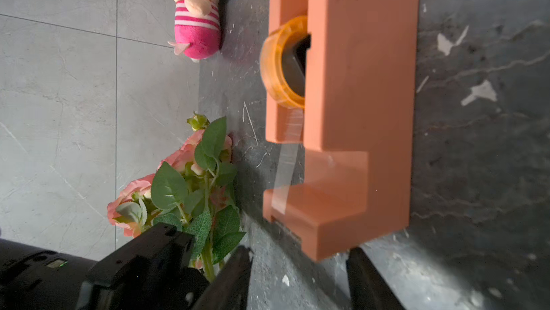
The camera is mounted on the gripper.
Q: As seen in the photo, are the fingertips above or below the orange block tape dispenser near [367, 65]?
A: below
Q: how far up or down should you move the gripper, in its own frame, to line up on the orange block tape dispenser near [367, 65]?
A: up by 0.069 meters
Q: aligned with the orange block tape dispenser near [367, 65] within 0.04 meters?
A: no
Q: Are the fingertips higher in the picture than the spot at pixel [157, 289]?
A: yes
